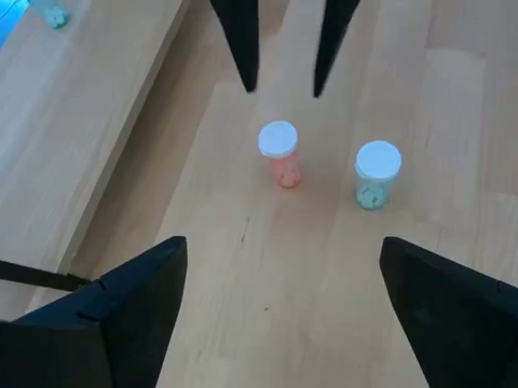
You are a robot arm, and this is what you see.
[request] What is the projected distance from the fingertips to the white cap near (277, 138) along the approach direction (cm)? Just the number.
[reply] 14
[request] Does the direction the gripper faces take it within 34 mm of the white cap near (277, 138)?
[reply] Yes.
